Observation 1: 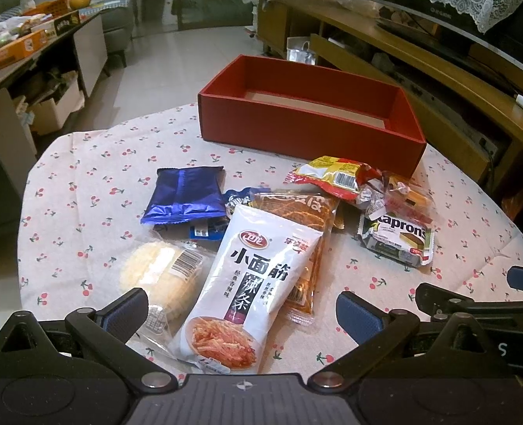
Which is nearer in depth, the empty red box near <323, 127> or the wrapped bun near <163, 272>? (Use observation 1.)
the wrapped bun
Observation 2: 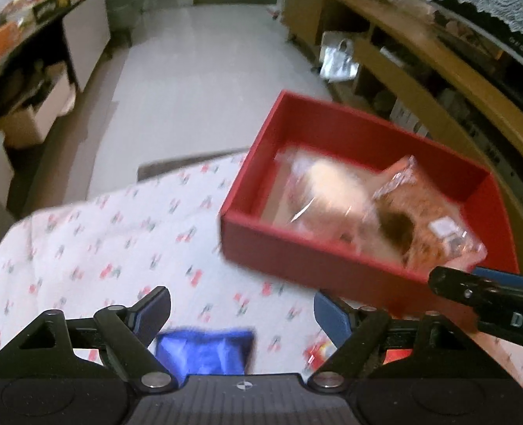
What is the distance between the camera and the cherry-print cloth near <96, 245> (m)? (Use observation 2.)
0.242 m
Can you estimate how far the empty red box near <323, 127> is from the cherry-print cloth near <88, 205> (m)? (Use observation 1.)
0.286 m
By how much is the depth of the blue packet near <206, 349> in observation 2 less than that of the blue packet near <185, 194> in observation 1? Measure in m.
0.088 m
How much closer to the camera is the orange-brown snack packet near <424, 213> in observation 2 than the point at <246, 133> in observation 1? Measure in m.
0.123 m
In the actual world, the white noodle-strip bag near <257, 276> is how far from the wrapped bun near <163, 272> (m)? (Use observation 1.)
0.068 m
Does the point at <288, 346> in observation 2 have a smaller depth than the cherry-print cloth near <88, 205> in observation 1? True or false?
true
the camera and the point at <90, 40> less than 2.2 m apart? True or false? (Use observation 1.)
true
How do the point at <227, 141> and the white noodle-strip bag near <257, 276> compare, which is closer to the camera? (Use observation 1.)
the white noodle-strip bag near <257, 276>
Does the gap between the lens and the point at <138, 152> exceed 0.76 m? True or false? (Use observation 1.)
false
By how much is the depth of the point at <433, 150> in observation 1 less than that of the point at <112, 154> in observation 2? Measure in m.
0.298 m
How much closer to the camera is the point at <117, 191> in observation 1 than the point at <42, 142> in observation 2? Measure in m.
0.229 m
